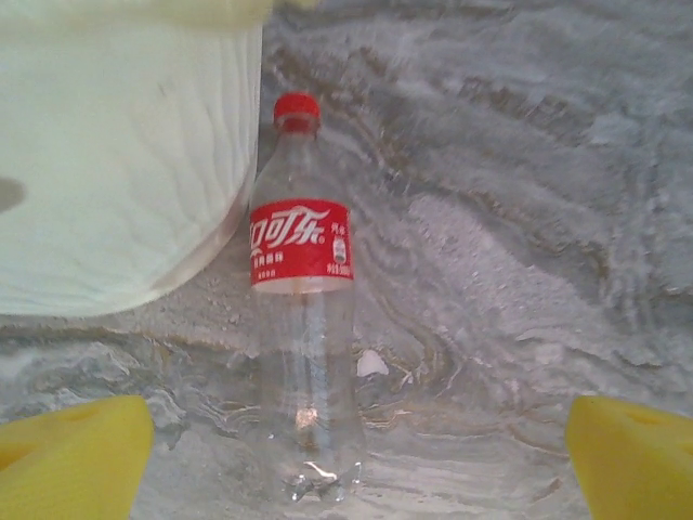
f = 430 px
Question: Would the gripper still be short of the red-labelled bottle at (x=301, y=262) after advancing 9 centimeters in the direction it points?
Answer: Yes

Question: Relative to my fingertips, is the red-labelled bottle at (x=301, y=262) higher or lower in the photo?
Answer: Higher

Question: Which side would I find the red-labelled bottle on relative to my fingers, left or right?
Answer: Left

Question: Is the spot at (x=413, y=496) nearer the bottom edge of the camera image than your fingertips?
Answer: Yes

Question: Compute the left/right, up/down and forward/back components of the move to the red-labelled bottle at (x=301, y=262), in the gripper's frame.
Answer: Left: 3.1 centimeters; down: 3.2 centimeters; forward: 14.4 centimeters

